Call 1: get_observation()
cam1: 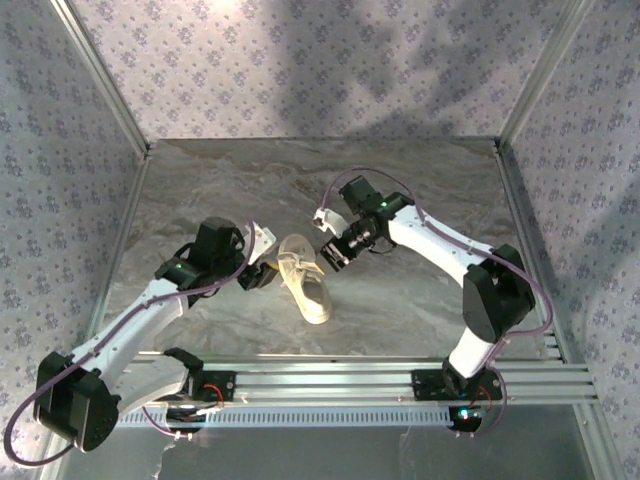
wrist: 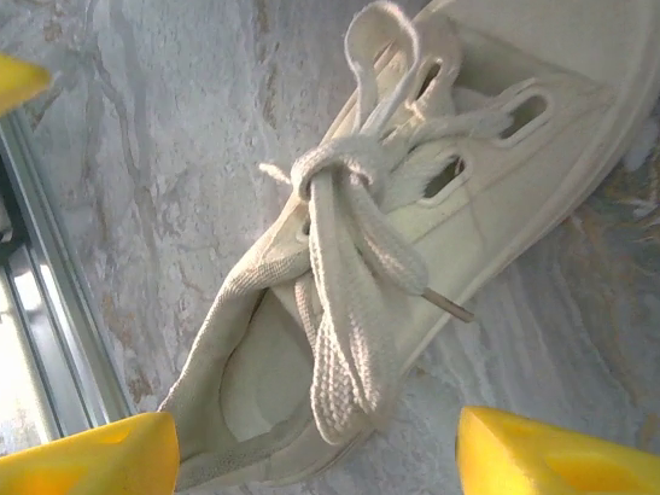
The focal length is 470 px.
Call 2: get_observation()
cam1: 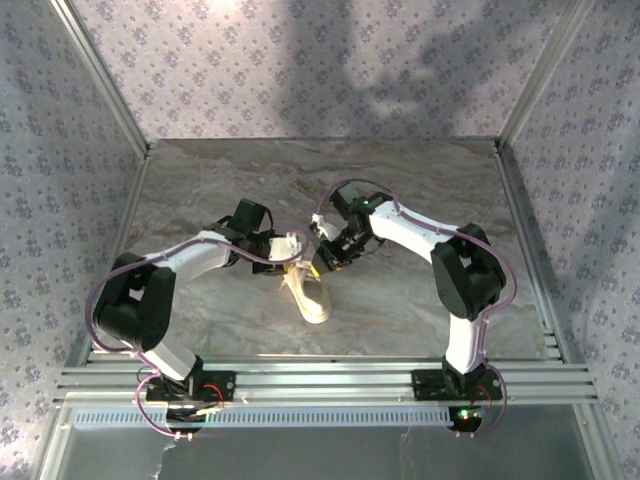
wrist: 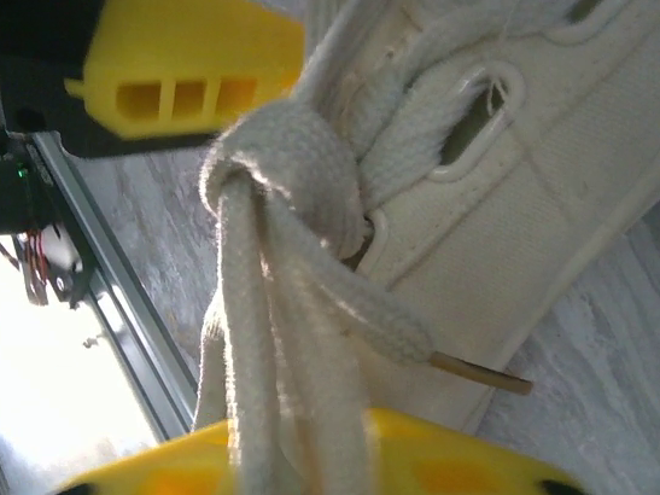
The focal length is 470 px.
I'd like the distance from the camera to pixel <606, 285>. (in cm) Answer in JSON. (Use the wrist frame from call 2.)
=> {"answer_cm": 13.4}
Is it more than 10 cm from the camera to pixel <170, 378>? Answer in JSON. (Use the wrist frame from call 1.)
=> {"answer": true}
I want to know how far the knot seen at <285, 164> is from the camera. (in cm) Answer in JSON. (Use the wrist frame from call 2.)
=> {"answer_cm": 7.4}
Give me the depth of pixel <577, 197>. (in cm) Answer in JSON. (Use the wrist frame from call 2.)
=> {"answer_cm": 8.8}
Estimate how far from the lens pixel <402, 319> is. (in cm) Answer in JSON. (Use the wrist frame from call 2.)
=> {"answer_cm": 7.7}
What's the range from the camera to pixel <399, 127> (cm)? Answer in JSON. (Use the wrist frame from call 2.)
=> {"answer_cm": 9.2}
